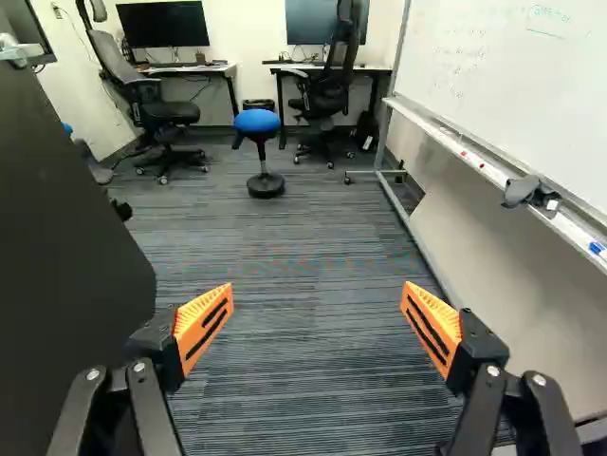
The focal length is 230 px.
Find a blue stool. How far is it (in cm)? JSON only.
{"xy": [258, 125], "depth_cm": 147.9}
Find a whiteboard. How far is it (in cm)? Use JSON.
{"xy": [510, 70], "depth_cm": 68.8}
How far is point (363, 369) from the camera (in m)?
0.910
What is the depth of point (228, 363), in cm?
91.5
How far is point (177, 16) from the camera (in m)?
2.093
